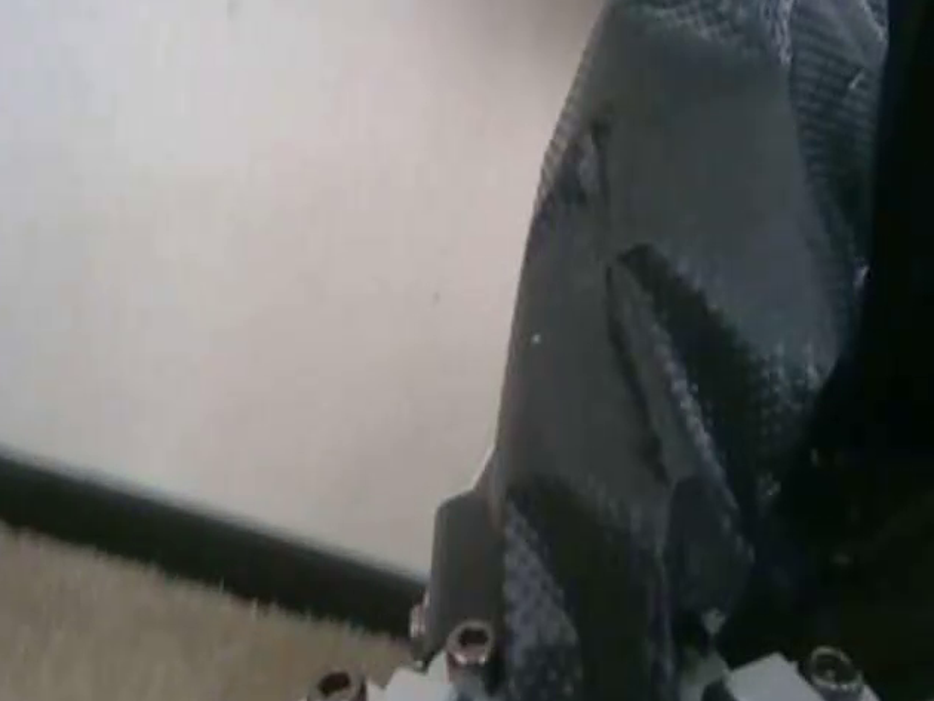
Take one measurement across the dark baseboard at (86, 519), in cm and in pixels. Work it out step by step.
True span ≈ 4.8 cm
Edges: (79, 545), (98, 481)
Span in the image = √((98 − 79)² + (545 − 481)²) = 67 px
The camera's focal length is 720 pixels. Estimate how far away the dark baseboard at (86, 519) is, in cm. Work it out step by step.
Distance = focal length × true span / span in the image = 720 × 4.8 / 67 = 51.6 cm
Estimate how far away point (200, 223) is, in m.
0.416
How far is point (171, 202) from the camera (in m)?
0.408
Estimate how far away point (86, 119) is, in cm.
38.3
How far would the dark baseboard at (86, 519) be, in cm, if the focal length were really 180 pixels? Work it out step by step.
Distance = focal length × true span / span in the image = 180 × 4.8 / 67 = 12.9 cm
